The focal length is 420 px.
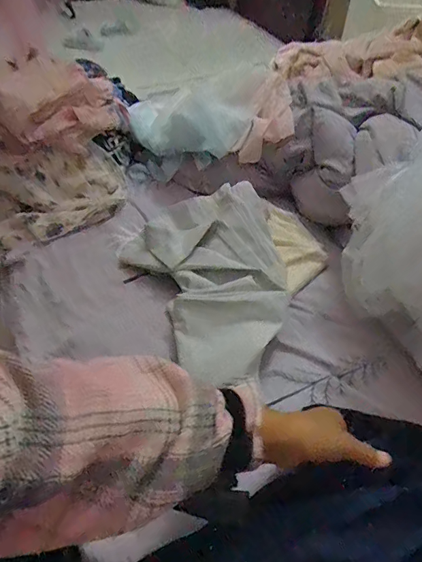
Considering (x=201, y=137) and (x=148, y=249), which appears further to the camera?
(x=201, y=137)

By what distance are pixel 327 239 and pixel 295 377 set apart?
0.278 meters

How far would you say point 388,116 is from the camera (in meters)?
0.739

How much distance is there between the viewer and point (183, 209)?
718 millimetres

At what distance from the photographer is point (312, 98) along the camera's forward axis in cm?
80.4

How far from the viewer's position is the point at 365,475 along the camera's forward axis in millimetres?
453

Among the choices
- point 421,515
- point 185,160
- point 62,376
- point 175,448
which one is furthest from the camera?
point 185,160

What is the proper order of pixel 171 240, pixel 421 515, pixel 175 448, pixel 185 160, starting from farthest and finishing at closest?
pixel 185 160 → pixel 171 240 → pixel 421 515 → pixel 175 448

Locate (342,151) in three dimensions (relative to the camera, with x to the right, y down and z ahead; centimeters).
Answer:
(23.0, -22.8, 73.1)

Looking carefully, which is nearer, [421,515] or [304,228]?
[421,515]

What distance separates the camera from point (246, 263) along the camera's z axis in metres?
0.623

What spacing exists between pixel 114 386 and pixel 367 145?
0.614 m

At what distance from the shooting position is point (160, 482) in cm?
32.7

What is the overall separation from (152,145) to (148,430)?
677mm

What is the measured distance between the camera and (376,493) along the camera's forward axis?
44.5 centimetres

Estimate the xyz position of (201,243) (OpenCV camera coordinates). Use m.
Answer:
(-0.016, -0.059, 0.660)

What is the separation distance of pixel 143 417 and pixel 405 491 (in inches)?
12.67

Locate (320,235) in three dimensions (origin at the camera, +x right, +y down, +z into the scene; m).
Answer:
(0.196, -0.081, 0.746)

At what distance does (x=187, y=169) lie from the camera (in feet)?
2.772

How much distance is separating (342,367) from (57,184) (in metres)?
0.599

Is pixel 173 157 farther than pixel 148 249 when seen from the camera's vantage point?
Yes

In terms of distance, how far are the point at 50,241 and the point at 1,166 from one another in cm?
14.8

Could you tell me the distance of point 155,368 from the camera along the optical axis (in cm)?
37.0
